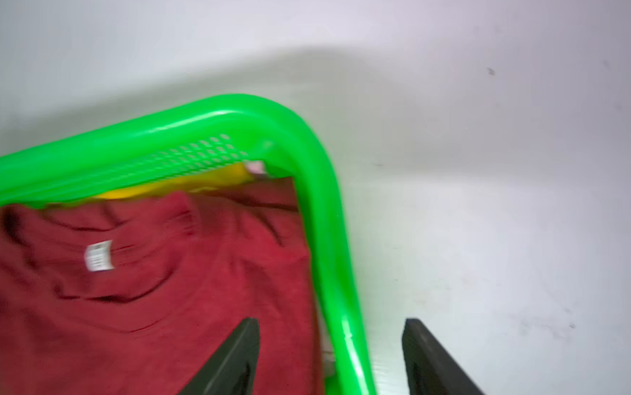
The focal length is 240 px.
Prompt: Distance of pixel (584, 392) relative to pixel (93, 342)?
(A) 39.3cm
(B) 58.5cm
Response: (A) 39.3cm

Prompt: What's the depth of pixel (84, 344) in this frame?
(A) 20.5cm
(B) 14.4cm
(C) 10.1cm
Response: (A) 20.5cm

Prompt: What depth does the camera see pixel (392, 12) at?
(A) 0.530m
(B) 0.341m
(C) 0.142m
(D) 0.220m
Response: (D) 0.220m

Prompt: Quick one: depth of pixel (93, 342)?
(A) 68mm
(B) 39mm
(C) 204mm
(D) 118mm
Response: (C) 204mm

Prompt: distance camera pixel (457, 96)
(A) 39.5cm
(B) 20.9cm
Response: (B) 20.9cm

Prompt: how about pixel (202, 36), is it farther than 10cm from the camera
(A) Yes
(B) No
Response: (A) Yes

